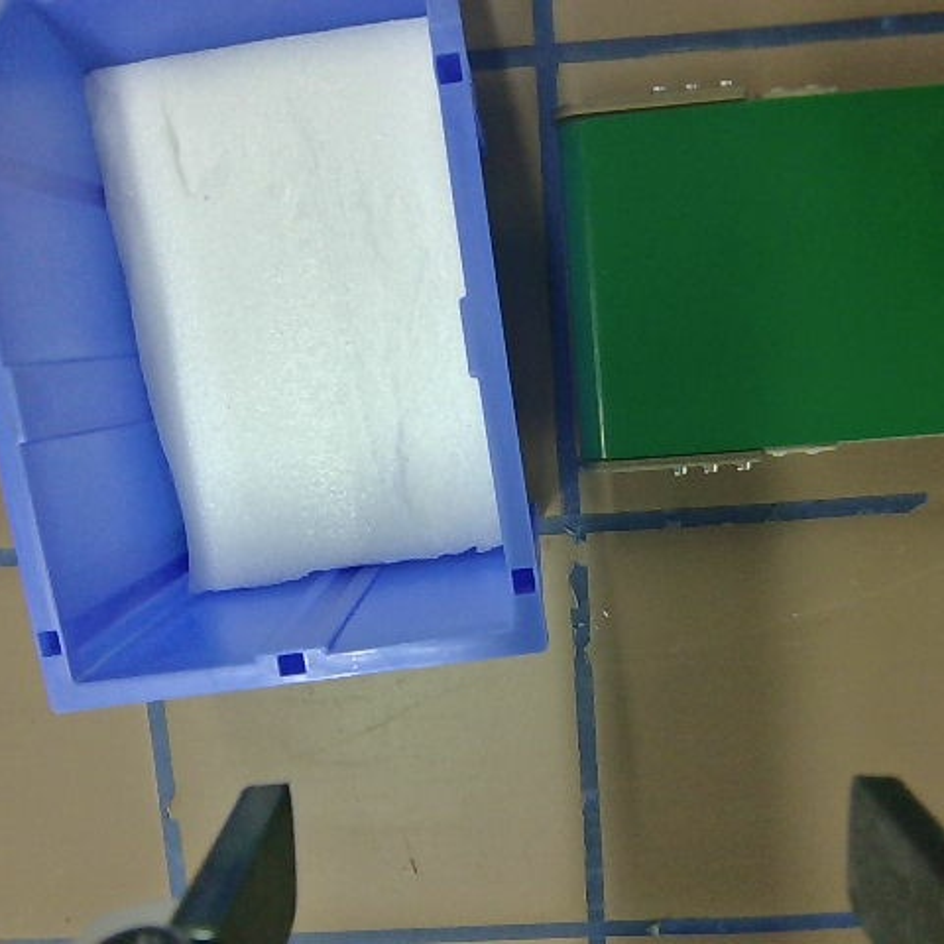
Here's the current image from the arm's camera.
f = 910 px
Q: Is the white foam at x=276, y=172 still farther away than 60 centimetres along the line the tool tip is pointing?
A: nope
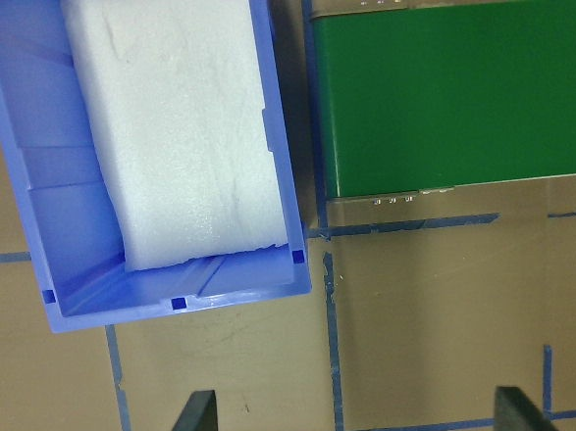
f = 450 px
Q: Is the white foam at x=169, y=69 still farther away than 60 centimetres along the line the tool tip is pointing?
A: nope
